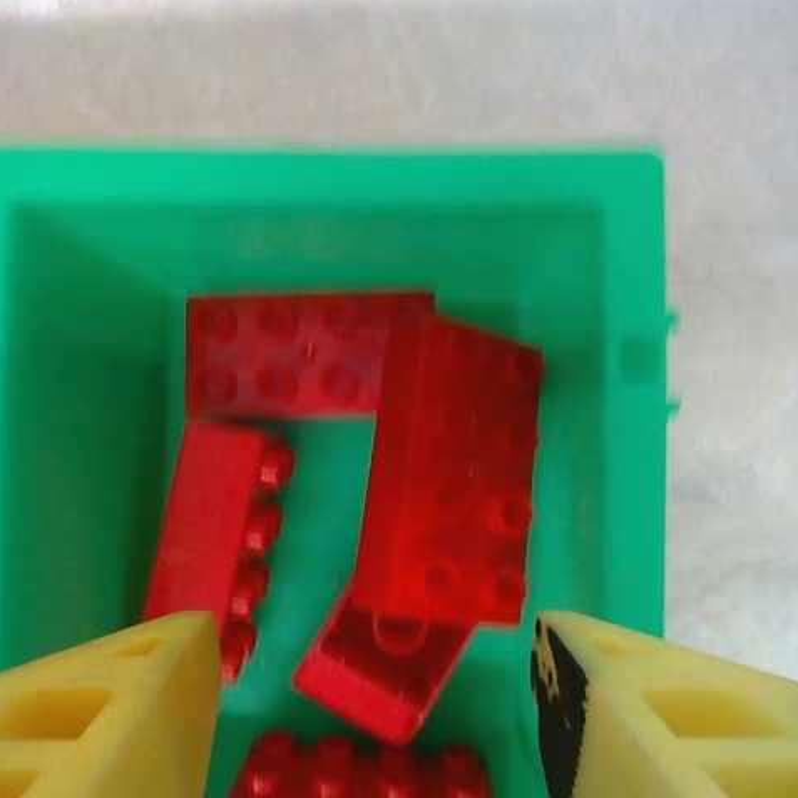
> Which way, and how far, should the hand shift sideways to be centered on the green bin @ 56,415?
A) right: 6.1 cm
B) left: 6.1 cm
B
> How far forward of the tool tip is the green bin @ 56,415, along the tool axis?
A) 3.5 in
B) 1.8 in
B
